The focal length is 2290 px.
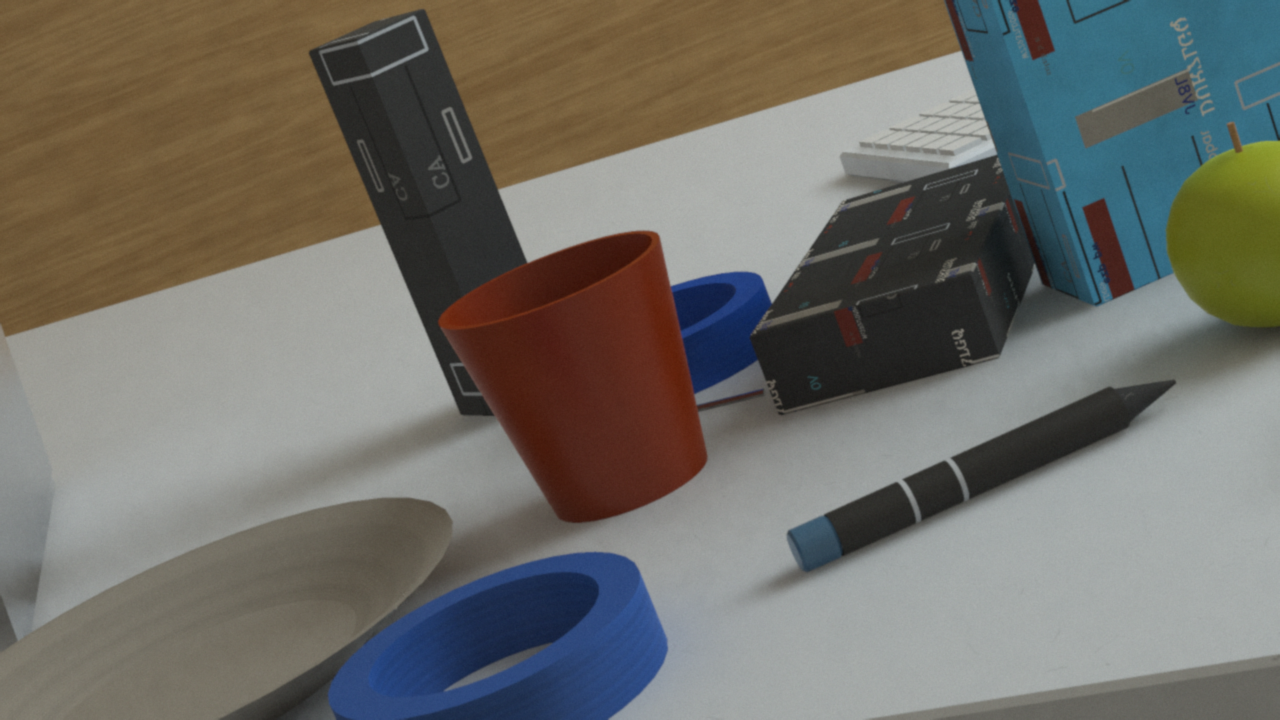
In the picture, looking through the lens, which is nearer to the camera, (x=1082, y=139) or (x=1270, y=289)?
(x=1270, y=289)

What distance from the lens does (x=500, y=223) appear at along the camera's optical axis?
101.9cm

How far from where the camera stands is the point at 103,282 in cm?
369.4

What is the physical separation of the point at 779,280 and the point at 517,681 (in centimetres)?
45.3

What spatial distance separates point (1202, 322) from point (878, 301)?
119mm

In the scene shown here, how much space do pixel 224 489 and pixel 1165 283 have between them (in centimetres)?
47.1

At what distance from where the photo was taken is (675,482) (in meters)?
0.839

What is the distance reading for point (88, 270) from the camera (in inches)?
145.17

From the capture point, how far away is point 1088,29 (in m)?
0.837

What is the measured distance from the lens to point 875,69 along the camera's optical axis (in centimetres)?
377.1

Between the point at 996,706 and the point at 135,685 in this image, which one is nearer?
the point at 996,706

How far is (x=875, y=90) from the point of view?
1436 mm

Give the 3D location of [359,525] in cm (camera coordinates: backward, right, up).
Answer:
(-88.2, -10.8, -6.4)

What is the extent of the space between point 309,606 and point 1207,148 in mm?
377

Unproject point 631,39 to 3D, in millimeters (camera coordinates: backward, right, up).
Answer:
(-3712, -14, 520)

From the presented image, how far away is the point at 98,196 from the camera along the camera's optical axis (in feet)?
12.020

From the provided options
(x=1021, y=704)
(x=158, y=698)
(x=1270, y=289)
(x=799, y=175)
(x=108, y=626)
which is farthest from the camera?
(x=799, y=175)
